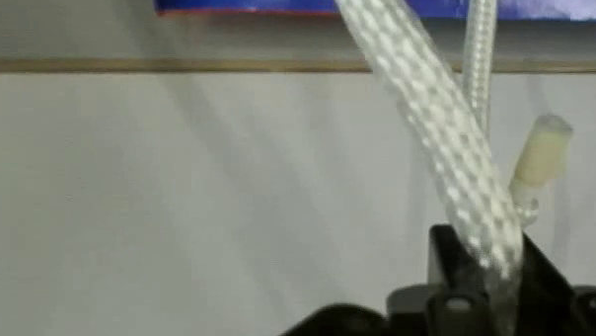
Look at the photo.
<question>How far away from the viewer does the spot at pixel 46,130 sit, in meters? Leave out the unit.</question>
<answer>0.334</answer>
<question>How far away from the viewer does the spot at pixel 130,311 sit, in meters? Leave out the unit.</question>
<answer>0.278</answer>
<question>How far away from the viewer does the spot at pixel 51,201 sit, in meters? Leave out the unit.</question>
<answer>0.311</answer>
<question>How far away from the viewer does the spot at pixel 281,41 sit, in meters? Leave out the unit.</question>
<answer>0.367</answer>
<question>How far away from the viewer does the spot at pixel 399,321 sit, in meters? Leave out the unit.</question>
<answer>0.130</answer>
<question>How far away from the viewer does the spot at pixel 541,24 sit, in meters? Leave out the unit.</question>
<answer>0.372</answer>
